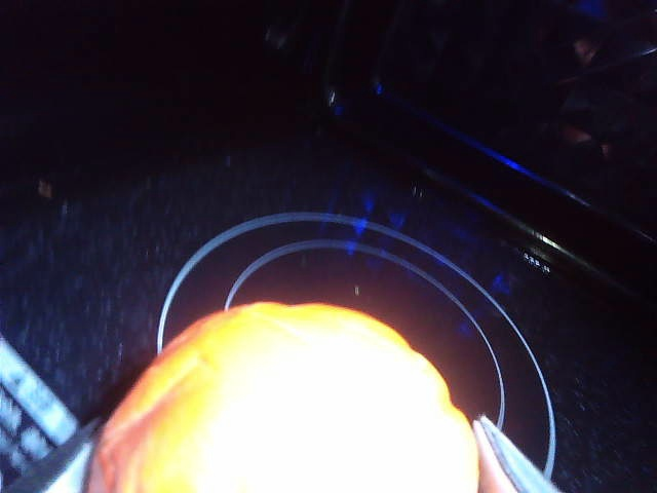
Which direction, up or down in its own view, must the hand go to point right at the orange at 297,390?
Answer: up
